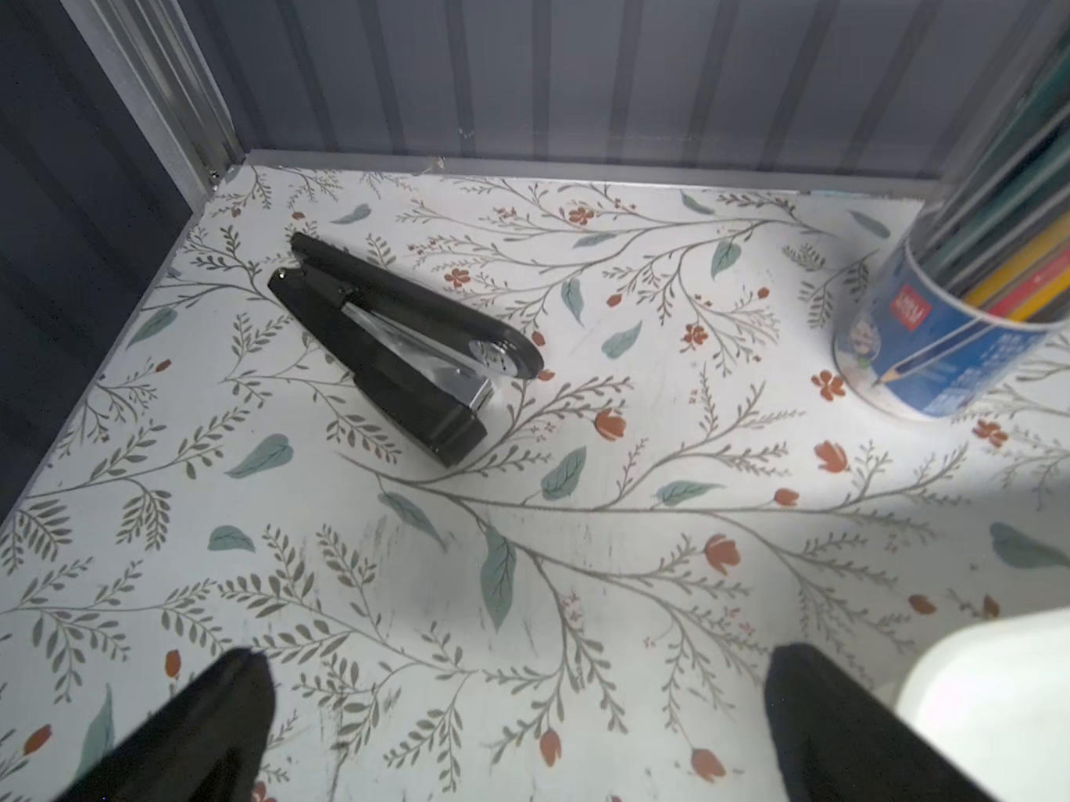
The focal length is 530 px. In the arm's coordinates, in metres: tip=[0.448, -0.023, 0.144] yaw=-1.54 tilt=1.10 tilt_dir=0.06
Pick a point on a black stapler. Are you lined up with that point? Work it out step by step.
Black stapler: at (422, 350)
Going straight down, the gripper lands at: (529, 732)
Offset right in the image ≈ -0.050 m
Offset up in the image ≈ 0.151 m
Image right, in the arm's axes = (cos(yaw), sin(yaw)) = (cos(-1.54), sin(-1.54)) = (0.031, -1.000)
Image up, in the arm's axes = (-sin(yaw), cos(yaw)) = (1.000, 0.031)
Move = offset right * image right + offset up * image up = -0.050 * (0.031, -1.000) + 0.151 * (1.000, 0.031) = (0.149, 0.055) m
Target = tip + move = (0.448, -0.023) + (0.149, 0.055) = (0.597, 0.032) m
Length of the move = sqrt(0.149^2 + 0.055^2) = 0.159 m
Lined up (within 0.02 m)? 0.159 >= 0.02, so no
